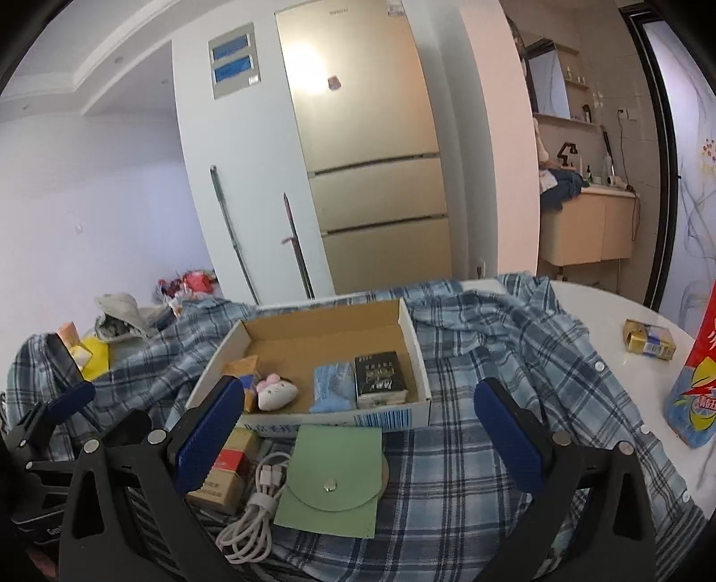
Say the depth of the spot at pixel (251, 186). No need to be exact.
~149 cm.
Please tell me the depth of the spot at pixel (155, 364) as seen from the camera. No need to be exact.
~33 cm.
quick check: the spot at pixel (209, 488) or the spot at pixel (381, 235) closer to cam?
The spot at pixel (209, 488).
